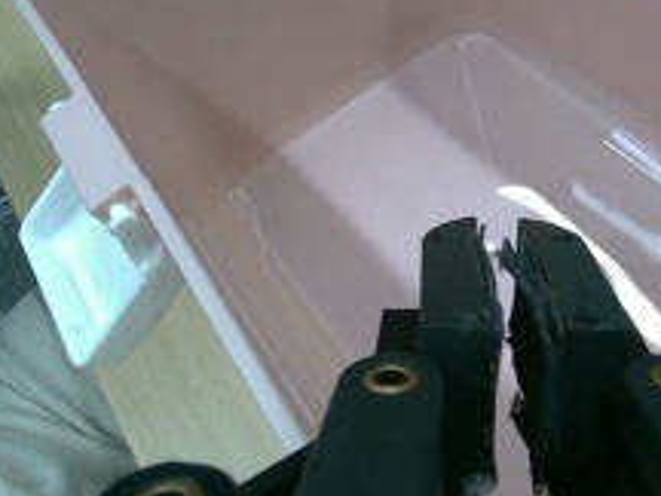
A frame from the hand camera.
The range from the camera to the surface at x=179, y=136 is 26 cm.
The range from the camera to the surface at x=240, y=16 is 25 cm.
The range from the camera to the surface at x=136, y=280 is 13 cm.
